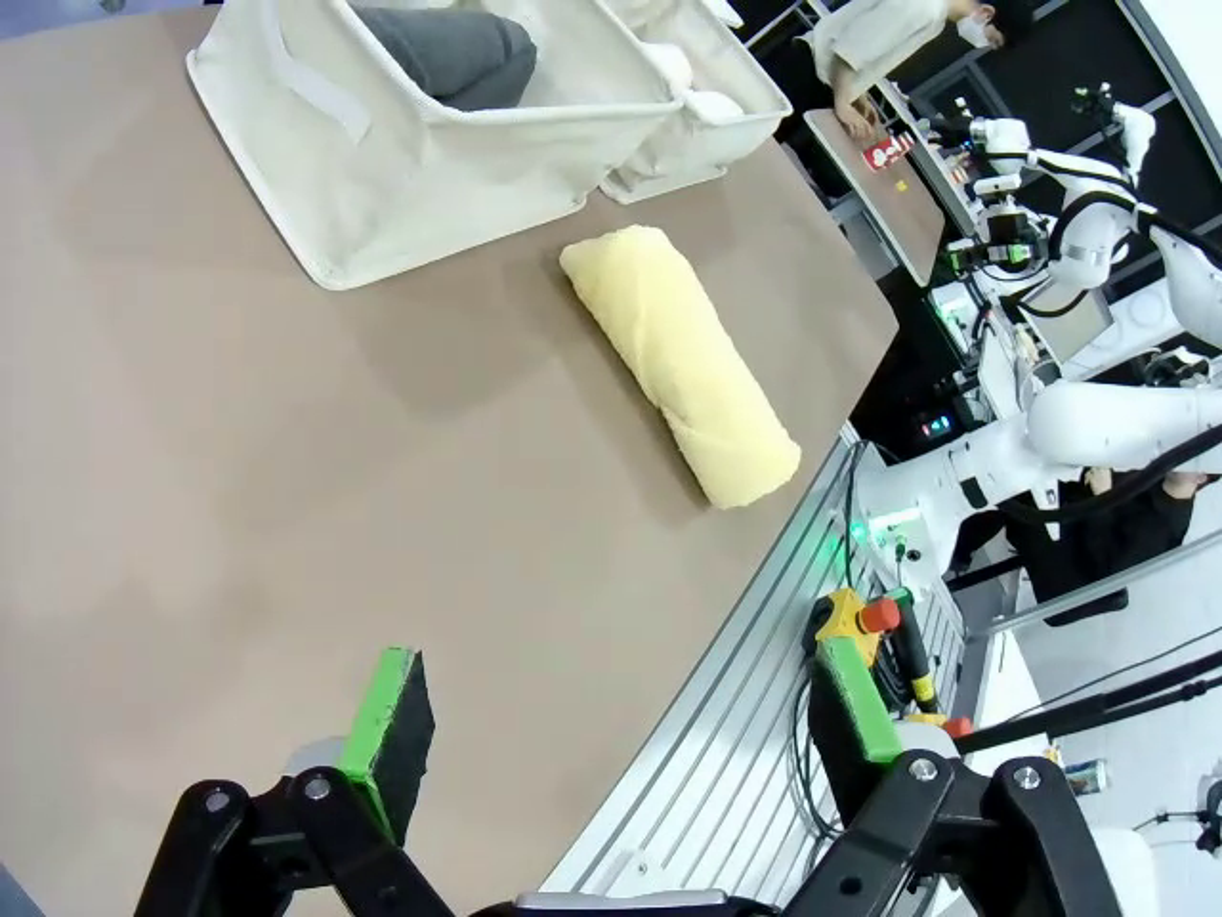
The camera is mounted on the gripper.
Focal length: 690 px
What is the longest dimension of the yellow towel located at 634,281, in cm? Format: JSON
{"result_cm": 21.3}
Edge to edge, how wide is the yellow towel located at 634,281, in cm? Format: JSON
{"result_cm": 7.1}
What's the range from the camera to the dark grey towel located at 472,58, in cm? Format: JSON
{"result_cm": 43.4}
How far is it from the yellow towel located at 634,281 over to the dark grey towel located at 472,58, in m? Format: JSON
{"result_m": 0.207}
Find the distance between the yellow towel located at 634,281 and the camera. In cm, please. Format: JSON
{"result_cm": 46.6}
